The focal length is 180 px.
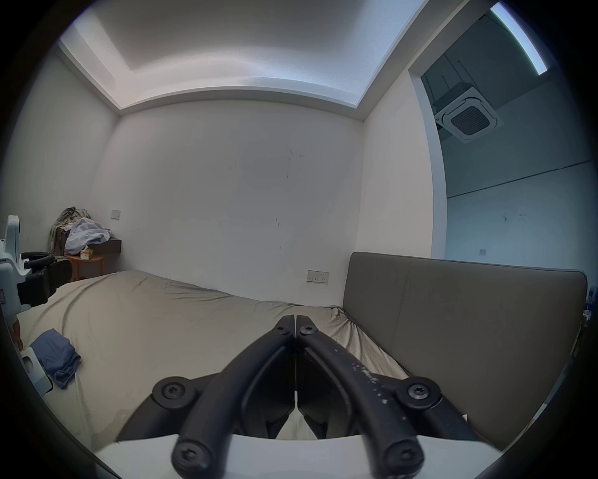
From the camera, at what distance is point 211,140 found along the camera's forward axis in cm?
134.4

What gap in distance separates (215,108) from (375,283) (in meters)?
2.092

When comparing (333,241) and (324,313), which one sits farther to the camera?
(333,241)

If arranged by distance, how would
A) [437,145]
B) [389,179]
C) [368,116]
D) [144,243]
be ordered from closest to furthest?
[437,145] < [389,179] < [144,243] < [368,116]

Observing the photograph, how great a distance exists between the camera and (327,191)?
1453 millimetres

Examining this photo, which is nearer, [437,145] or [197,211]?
[437,145]

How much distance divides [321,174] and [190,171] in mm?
1180

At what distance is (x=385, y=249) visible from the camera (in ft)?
3.340

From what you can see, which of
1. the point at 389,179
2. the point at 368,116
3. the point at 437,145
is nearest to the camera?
the point at 437,145

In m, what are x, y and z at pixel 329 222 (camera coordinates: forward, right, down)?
(1.446, 0.250, -0.143)

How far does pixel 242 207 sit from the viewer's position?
136.8 cm

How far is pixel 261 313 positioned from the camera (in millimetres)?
1096

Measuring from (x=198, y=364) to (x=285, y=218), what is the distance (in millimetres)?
1152

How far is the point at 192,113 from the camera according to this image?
1317 millimetres

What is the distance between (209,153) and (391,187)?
1.512 metres

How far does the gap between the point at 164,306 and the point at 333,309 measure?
124.2cm

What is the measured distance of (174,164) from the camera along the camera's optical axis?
1296mm

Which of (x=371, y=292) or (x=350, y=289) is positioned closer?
(x=371, y=292)

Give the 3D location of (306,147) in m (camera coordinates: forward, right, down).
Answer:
(1.445, 0.069, -0.834)

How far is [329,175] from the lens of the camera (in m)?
1.459

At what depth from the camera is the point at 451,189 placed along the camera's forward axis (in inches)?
115.75

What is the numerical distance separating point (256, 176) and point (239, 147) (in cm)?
33.9

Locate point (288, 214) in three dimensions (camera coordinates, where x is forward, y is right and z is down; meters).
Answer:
(1.410, -0.089, -0.207)
